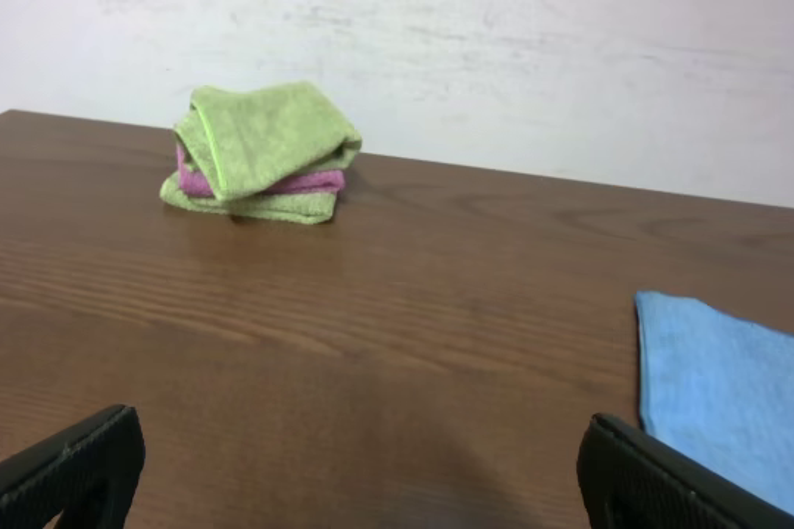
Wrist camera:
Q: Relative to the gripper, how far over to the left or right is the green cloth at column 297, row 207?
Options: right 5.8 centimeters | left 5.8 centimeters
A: left 5.8 centimeters
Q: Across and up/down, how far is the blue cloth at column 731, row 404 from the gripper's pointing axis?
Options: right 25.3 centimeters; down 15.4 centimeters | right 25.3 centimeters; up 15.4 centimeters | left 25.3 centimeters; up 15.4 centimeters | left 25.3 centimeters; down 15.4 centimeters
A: right 25.3 centimeters; down 15.4 centimeters
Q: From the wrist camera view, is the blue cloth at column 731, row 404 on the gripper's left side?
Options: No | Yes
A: No
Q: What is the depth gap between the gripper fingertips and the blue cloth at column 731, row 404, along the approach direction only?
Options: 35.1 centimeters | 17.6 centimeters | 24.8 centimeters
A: 17.6 centimeters
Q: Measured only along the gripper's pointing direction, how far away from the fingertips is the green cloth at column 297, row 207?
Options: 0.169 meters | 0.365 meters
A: 0.365 meters
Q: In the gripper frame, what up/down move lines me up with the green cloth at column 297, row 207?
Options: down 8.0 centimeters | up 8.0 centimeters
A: down 8.0 centimeters
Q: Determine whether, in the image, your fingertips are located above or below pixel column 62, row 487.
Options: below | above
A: above
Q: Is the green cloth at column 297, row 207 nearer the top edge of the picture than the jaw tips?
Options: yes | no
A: yes
